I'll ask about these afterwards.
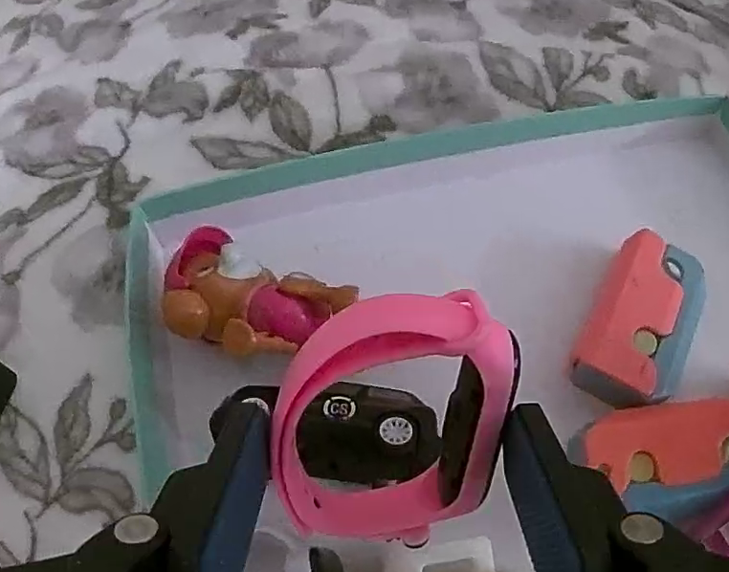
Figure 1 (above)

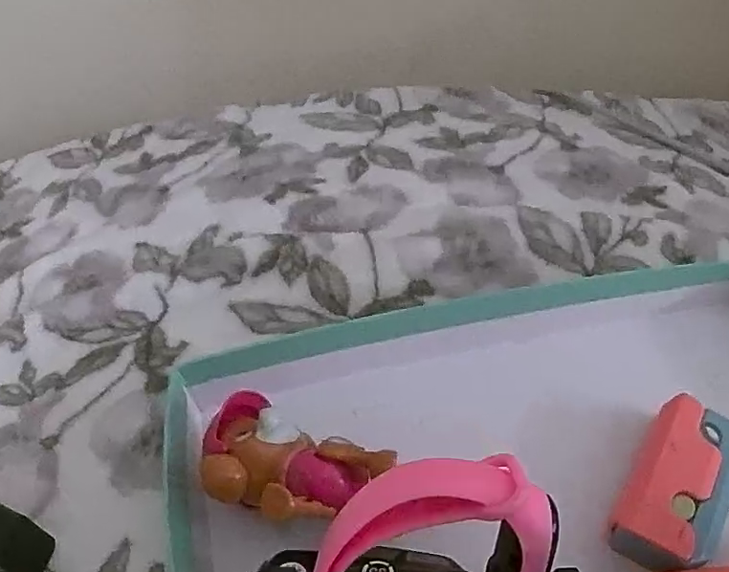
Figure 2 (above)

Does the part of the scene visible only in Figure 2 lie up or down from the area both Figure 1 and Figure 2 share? up
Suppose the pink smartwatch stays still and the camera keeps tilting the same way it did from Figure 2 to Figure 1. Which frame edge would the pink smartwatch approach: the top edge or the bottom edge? the top edge
